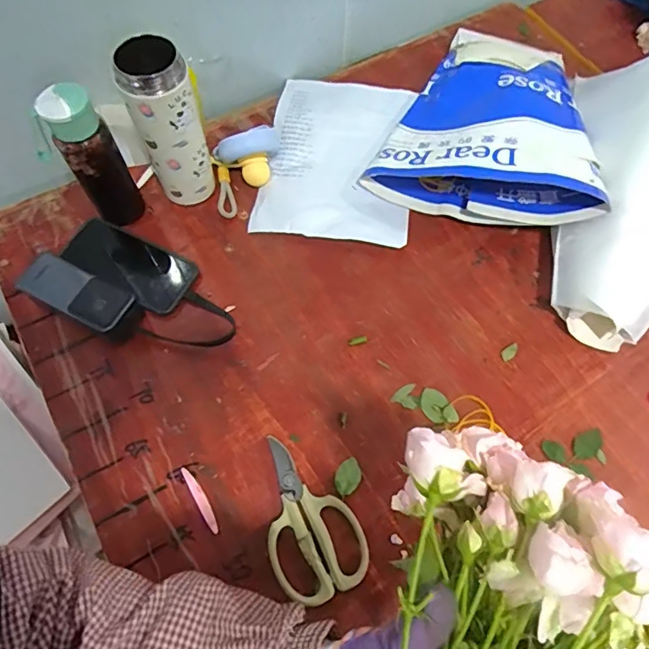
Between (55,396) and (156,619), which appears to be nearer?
(156,619)

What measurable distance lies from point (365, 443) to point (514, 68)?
57.0 cm

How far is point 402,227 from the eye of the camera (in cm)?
65.2

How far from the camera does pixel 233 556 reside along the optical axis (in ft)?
1.650

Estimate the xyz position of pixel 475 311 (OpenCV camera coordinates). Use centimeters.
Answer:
(18.5, -1.6, 61.2)

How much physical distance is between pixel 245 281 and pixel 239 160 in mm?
173

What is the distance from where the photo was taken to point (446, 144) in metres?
0.642

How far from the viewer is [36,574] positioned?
316 millimetres

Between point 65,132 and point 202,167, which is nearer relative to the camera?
point 65,132

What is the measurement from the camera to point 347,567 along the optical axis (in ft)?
1.610

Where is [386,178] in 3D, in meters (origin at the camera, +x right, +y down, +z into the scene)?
(0.083, -0.194, 0.662)

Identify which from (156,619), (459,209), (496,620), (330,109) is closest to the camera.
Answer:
(496,620)

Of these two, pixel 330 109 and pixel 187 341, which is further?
pixel 330 109

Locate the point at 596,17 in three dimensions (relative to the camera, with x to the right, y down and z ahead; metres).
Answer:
(0.471, -0.530, 0.858)

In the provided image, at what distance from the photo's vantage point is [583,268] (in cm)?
58.1

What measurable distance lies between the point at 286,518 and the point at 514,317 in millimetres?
355

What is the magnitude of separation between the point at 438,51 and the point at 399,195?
31.7cm

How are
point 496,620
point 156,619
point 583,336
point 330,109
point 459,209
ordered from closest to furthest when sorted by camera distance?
point 496,620 → point 156,619 → point 583,336 → point 459,209 → point 330,109

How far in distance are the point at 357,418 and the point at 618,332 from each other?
31.5 cm

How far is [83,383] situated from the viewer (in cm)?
57.6

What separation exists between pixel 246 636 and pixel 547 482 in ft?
0.642

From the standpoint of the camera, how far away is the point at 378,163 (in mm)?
666

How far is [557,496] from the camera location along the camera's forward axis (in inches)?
9.86
